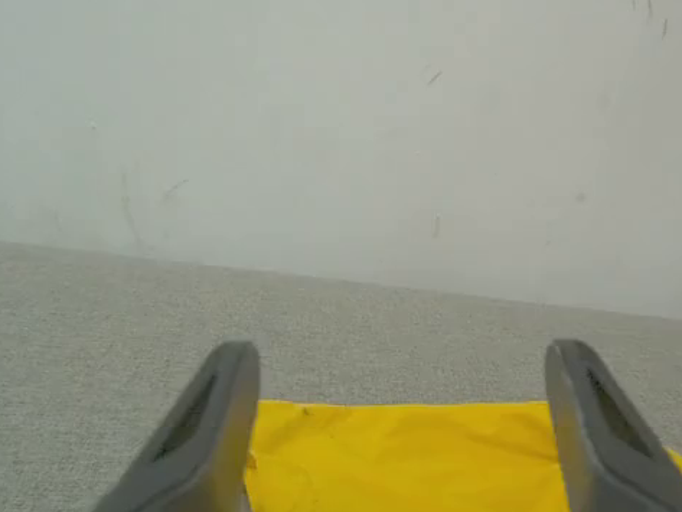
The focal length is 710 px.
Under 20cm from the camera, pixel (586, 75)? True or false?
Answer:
false
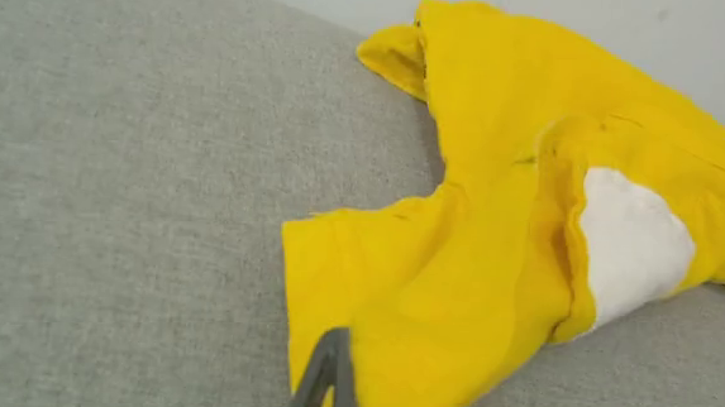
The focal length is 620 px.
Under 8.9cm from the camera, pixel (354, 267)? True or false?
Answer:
false
